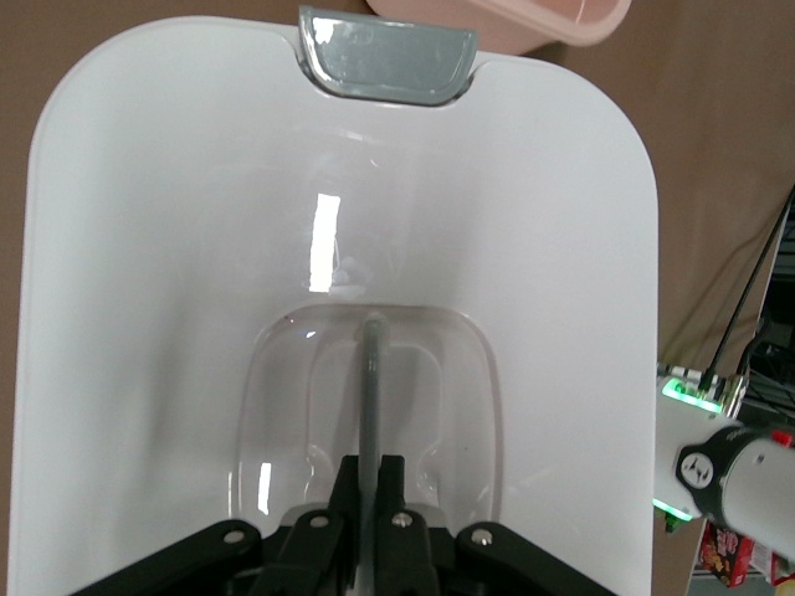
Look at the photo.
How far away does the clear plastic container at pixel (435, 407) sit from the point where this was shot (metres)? Somewhere near 0.198 meters.
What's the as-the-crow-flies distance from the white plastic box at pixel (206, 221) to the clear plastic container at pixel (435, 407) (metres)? ~0.114 meters
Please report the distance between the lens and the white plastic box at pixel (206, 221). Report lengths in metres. 0.177 meters, roughly.
